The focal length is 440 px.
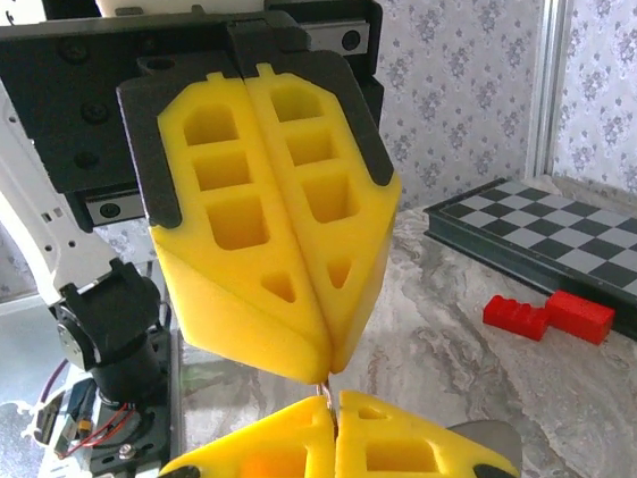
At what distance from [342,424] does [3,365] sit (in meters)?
0.64

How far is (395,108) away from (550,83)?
304 mm

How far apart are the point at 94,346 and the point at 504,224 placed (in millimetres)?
524

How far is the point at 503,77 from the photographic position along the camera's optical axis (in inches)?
31.64

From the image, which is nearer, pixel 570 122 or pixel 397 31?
pixel 397 31

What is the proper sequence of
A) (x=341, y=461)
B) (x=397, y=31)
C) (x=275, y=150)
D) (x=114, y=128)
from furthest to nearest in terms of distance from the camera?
1. (x=397, y=31)
2. (x=114, y=128)
3. (x=275, y=150)
4. (x=341, y=461)

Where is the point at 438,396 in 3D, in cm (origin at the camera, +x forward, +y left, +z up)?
(41.9, -11.6, -15.2)

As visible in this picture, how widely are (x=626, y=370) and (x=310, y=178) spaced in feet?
1.51

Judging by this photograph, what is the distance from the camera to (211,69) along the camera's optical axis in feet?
0.34

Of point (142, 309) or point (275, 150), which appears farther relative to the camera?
point (142, 309)

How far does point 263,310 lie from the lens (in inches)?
2.99

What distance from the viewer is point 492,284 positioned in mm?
564

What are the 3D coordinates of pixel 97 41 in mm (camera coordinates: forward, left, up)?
(103, 50, 45)

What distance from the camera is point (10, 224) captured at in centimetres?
39.7

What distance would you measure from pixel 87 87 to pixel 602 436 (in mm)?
433

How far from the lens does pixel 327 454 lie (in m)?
0.07

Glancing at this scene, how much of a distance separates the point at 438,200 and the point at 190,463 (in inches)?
33.71

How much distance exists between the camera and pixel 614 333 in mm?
456

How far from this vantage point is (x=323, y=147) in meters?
0.10

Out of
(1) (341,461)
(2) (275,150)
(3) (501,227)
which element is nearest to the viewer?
(1) (341,461)

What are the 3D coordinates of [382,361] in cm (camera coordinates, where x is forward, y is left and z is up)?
(47.2, -6.9, -13.2)

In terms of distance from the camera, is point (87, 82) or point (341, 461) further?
point (87, 82)

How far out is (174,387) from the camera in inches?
18.95
